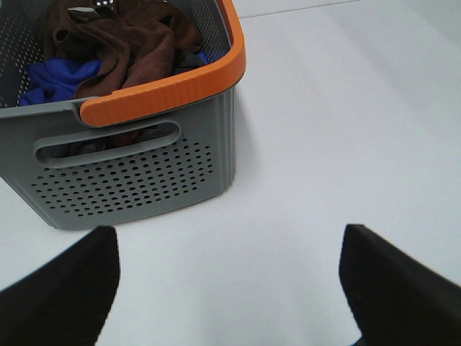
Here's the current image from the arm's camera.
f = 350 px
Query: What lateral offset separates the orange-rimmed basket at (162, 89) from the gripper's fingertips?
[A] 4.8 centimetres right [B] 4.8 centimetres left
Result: B
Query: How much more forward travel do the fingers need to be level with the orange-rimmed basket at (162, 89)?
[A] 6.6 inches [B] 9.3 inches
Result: A
